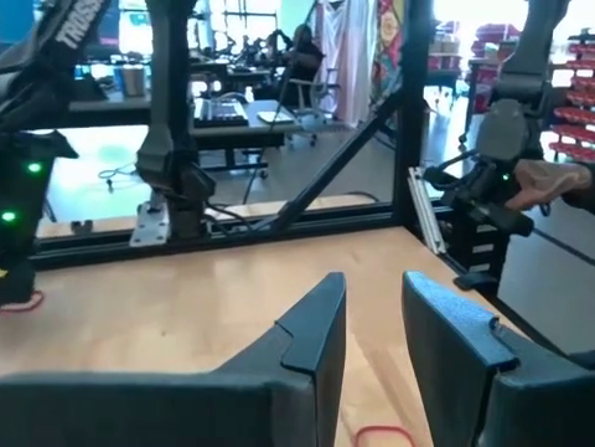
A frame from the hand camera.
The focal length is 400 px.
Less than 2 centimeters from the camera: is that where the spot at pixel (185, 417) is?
no
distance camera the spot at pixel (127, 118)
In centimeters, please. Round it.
116 centimeters
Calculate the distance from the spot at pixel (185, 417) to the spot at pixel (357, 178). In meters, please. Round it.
3.18 meters
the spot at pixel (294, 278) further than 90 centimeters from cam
no
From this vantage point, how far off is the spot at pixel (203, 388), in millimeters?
35 millimeters
